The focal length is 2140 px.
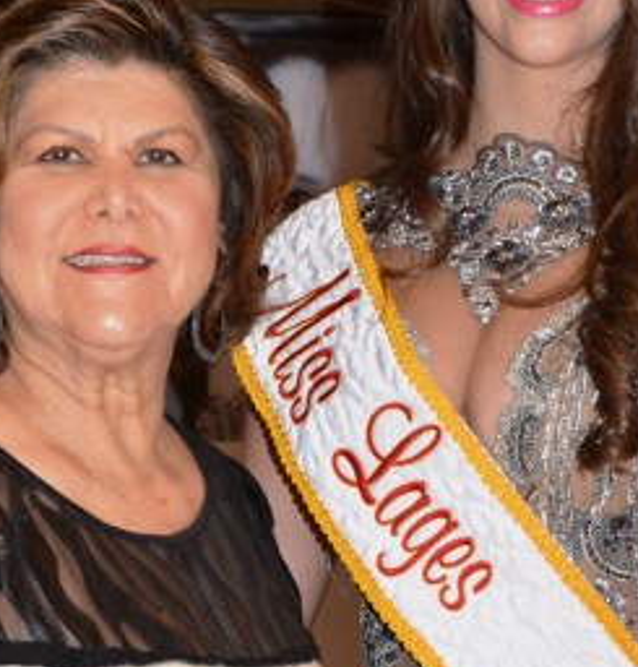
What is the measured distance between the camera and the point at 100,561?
54.3 inches

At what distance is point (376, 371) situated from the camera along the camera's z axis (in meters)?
1.86

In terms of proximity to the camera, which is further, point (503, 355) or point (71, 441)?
point (503, 355)

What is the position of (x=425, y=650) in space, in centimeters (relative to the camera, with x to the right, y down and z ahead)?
(9, 26, 177)

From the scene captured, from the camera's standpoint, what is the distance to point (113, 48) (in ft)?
4.91

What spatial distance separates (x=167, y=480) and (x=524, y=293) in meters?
0.39

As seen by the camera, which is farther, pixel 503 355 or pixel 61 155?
pixel 503 355

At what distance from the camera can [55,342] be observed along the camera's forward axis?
1480 millimetres

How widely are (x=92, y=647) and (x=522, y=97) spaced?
735 mm

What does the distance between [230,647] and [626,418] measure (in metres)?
0.40

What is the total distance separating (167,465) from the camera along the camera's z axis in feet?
5.12

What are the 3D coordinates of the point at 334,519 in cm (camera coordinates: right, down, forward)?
(1, 17, 189)

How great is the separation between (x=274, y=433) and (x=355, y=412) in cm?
11

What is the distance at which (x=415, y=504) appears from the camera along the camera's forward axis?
71.7 inches

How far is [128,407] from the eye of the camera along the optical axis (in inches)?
59.7

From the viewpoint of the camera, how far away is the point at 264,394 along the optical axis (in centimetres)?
195

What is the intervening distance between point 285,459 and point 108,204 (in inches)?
21.1

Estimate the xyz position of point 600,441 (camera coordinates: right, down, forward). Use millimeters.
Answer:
(221, 85, 1676)

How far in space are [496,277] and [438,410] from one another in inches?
4.8

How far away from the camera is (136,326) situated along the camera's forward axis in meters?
1.47

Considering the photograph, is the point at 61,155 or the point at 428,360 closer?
the point at 61,155
